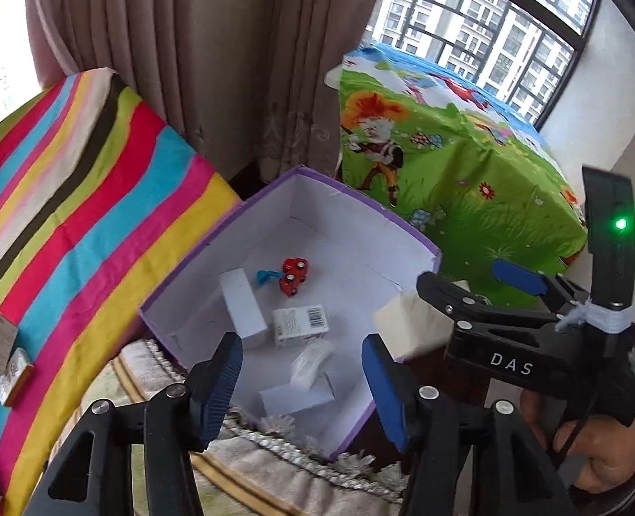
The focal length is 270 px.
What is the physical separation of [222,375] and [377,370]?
0.187 ft

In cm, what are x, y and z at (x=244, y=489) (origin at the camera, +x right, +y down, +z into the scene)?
(-3.9, 13.0, 10.8)

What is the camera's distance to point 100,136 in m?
0.304

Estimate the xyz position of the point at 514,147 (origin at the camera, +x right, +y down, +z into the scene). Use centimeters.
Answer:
(44.5, -24.9, 45.8)

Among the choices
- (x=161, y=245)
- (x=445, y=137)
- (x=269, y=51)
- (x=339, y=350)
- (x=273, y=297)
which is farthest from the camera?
(x=269, y=51)

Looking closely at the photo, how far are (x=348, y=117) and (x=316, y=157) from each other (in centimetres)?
47.5

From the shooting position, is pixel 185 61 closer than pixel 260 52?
Yes

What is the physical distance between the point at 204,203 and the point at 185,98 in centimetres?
45.5

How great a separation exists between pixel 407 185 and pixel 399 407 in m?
0.532

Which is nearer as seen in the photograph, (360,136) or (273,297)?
(273,297)

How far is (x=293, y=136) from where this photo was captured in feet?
2.979

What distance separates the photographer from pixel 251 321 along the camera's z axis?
11.60 inches

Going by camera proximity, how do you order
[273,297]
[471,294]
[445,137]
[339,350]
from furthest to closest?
1. [445,137]
2. [273,297]
3. [339,350]
4. [471,294]

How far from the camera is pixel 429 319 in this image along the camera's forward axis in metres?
0.174

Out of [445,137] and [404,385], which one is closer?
[404,385]

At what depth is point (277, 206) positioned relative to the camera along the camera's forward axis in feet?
1.323

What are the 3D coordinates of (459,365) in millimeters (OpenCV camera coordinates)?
(65, 47, 104)

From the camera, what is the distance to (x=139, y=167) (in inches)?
12.74

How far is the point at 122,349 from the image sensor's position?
21.4cm

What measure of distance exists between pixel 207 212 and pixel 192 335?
0.538 ft

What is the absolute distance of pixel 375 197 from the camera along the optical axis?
0.622m

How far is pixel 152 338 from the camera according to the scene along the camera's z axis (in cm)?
24.0

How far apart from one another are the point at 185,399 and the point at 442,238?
0.651 m
